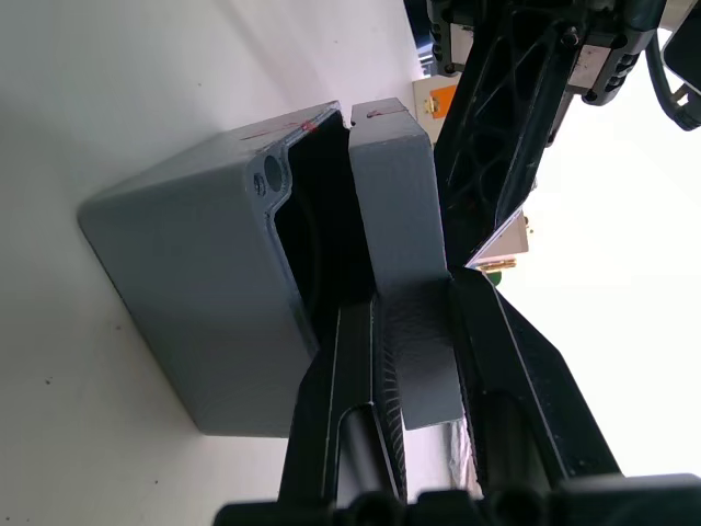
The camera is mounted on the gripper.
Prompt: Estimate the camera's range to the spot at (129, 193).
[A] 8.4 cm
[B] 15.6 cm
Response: [A] 8.4 cm

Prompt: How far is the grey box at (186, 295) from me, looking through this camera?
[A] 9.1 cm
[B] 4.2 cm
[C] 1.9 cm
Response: [A] 9.1 cm

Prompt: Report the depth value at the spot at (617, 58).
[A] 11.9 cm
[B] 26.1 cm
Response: [A] 11.9 cm

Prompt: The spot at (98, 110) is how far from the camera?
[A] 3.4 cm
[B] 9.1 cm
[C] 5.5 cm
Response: [B] 9.1 cm

